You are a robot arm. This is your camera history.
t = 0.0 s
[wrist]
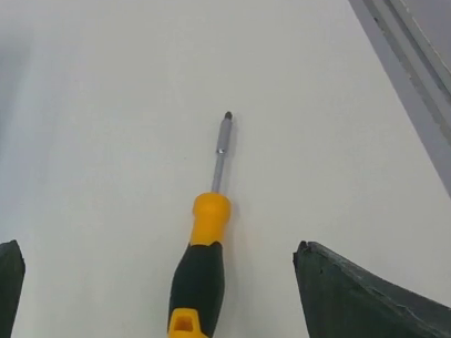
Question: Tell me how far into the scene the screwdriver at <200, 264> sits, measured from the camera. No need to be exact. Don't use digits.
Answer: Twenty-nine centimetres

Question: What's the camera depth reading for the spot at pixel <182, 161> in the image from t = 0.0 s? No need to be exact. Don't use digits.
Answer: Thirty-seven centimetres

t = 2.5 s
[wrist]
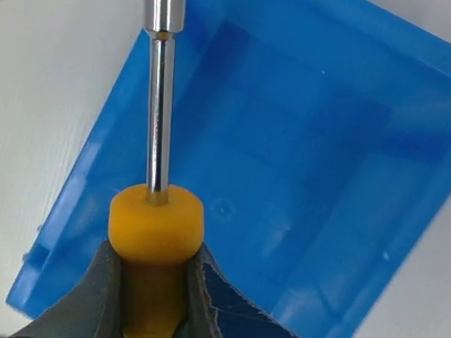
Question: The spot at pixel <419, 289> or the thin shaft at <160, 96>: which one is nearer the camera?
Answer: The thin shaft at <160, 96>

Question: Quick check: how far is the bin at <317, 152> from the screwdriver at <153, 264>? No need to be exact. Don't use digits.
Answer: Twenty-two centimetres

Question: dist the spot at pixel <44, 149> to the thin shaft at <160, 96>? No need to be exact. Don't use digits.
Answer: Twenty-five centimetres

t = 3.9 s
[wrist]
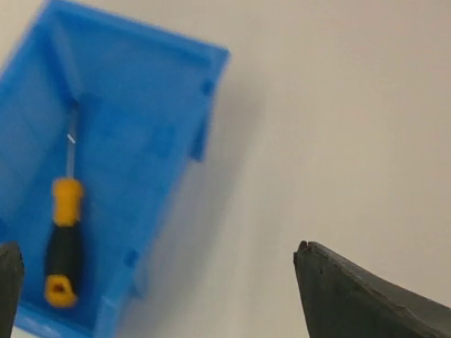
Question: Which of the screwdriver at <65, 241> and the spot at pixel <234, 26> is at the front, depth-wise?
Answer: The screwdriver at <65, 241>

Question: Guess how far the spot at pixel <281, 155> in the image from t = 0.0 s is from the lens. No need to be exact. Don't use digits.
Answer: Thirty-seven centimetres

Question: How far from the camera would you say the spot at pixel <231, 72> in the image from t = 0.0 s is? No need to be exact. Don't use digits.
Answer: Forty-three centimetres

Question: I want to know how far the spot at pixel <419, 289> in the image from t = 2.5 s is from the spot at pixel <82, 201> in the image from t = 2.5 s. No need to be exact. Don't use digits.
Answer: Twenty-three centimetres

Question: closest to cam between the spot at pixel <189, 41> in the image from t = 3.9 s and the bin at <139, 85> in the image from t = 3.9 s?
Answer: The spot at pixel <189, 41> in the image from t = 3.9 s

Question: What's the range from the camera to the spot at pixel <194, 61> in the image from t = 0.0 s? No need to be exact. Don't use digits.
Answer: Forty-four centimetres

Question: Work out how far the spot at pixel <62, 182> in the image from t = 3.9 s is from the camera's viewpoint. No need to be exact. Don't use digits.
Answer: Thirty-nine centimetres

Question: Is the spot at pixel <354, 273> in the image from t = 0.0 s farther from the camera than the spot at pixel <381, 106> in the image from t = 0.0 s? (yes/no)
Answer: No

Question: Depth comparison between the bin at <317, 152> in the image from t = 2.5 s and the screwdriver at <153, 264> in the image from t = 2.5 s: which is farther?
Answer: The bin

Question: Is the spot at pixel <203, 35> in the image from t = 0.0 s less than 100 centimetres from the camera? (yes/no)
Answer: Yes

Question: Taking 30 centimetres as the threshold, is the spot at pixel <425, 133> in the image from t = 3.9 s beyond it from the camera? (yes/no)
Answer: Yes

